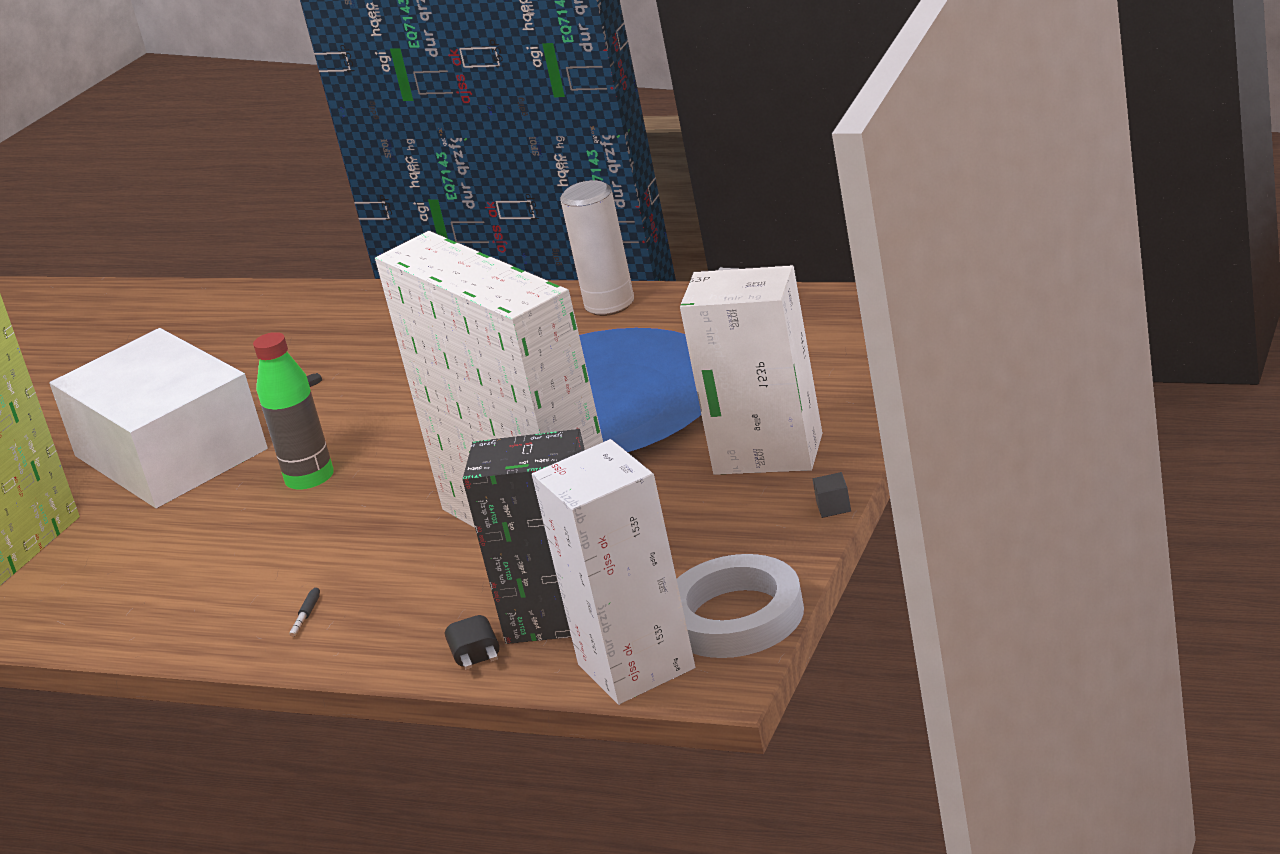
Looking at the can at (597, 247) and the box at (752, 370), what sits nearer the lens is the box.
The actual length of the box at (752, 370) is close to 0.6 feet.
Judging from the image, the bottle at (291, 415) is about 0.5 feet long.
The bottle at (291, 415) is at a depth of 7.6 feet.
Edge to edge, the box at (752, 370) spans 0.3 feet.
